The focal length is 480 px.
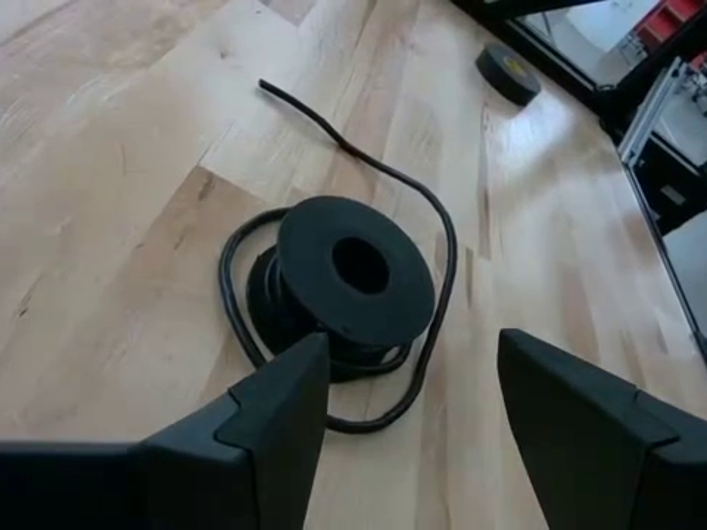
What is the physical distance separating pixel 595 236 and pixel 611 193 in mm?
117

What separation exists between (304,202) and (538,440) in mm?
130

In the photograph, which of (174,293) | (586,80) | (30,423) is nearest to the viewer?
(30,423)

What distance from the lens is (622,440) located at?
0.197 feet

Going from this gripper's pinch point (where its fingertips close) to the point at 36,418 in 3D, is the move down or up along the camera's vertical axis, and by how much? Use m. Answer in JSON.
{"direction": "down", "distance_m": 0.022}

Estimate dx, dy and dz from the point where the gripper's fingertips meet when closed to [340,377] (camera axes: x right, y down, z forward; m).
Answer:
(-0.018, 0.024, 0.076)

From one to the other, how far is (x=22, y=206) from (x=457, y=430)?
7.31 inches

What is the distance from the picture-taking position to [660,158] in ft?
2.244

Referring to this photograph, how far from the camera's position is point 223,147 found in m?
0.229

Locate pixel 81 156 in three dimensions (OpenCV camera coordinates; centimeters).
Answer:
(-10.5, -4.2, 18.6)

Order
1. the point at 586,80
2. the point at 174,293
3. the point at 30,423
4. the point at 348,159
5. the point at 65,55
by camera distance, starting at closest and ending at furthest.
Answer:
the point at 30,423
the point at 174,293
the point at 65,55
the point at 348,159
the point at 586,80

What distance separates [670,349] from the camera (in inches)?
14.06

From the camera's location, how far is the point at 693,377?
0.348 metres

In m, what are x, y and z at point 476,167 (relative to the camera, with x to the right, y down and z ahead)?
(0.093, -0.074, 0.359)

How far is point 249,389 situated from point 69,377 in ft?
0.311

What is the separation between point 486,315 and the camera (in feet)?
0.855

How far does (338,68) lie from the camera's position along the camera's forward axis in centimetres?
33.6

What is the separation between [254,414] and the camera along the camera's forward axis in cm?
6.7

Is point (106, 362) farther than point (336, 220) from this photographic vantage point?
No

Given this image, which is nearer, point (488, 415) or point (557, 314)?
point (488, 415)

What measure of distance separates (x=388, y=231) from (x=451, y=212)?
0.379 ft

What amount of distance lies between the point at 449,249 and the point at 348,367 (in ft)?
0.403

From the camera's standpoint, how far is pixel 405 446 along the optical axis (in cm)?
18.6

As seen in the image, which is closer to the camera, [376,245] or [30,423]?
[30,423]

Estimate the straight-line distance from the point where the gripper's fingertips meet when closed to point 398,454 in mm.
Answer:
91

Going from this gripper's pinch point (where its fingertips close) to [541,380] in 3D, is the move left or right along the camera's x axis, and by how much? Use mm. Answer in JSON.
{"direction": "right", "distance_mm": 19}

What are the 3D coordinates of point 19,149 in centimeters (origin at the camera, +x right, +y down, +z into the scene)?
(-12.1, -4.2, 17.4)
